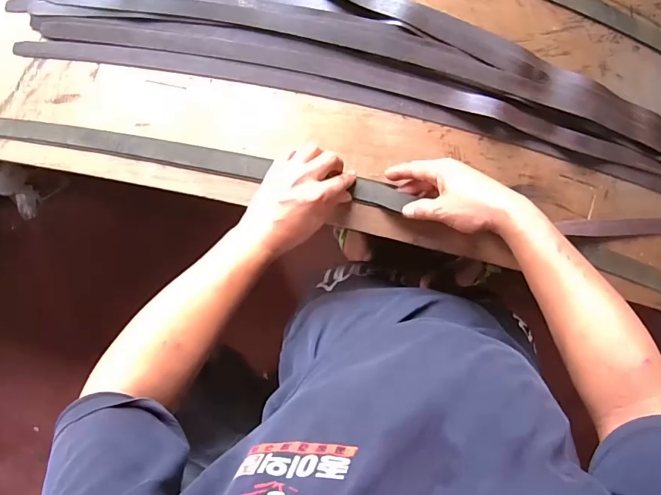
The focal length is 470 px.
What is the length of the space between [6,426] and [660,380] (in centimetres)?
247.7

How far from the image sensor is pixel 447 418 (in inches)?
11.15

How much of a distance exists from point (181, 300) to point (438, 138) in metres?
0.35

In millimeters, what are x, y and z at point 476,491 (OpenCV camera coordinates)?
(83, 136, 228)

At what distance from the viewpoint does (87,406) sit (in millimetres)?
317

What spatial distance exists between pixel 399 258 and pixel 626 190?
34.23 inches

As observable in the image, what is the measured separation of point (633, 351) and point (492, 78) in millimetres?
347

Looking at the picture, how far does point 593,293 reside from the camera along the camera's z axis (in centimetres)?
36.1

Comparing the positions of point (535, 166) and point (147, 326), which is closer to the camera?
point (147, 326)

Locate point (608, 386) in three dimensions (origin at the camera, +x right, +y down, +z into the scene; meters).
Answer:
(0.239, 0.115, 0.336)

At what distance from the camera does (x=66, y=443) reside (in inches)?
11.25

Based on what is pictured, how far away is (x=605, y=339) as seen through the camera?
1.108ft

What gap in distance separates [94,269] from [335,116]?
1385mm

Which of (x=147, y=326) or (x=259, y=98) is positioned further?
(x=259, y=98)

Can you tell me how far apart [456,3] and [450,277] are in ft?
3.04

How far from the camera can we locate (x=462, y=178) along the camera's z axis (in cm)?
45.8

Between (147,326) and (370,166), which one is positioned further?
(370,166)

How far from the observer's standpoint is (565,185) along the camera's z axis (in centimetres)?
55.3

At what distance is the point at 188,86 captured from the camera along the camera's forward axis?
54.2cm

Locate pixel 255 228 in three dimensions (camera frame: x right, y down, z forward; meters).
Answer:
(-0.078, -0.020, 0.487)

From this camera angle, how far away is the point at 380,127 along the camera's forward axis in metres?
0.54
